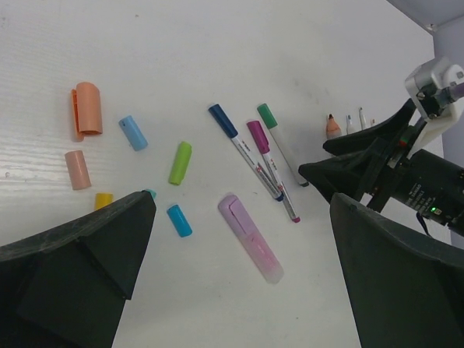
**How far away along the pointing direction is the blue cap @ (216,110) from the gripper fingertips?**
~16.6 centimeters.

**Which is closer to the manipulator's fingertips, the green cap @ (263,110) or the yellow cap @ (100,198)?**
The yellow cap.

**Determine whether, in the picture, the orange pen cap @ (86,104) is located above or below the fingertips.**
Above.

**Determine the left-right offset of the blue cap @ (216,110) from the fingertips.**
Left: 3.3 centimeters.

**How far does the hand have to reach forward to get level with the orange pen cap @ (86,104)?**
~10.2 centimeters.

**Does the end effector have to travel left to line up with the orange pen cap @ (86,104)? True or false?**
True.

